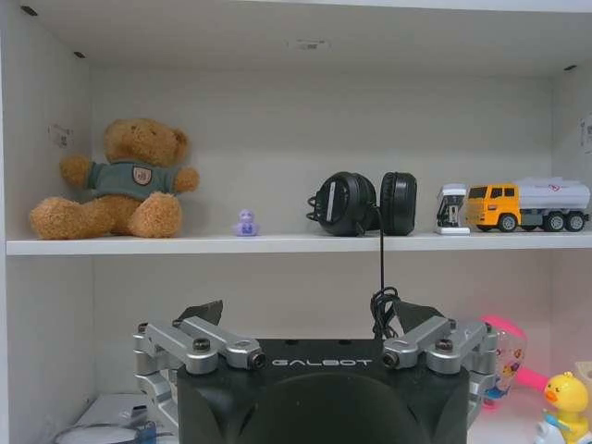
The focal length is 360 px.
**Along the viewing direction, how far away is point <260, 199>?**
Estimated at 28.9 in.

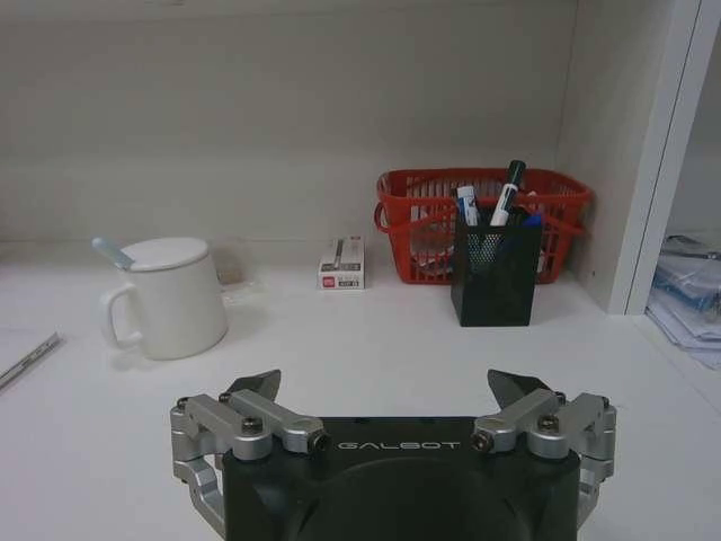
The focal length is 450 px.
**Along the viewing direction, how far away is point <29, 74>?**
Estimated at 26.0 in.

